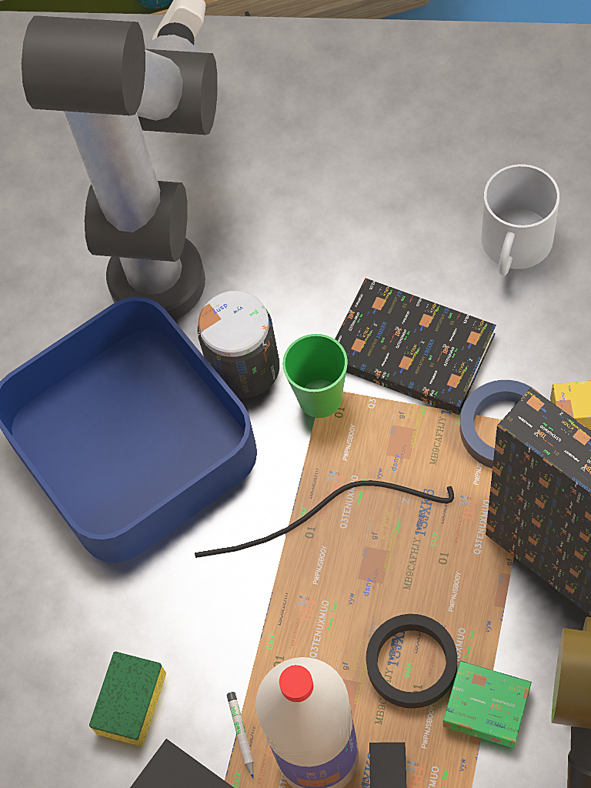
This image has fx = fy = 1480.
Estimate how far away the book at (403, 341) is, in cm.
180.1
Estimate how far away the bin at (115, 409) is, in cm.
179.1
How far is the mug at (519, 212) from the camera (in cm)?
183.6
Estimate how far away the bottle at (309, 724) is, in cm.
143.1
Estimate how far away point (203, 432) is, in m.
1.777
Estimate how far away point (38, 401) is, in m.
1.813
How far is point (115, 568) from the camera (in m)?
1.714
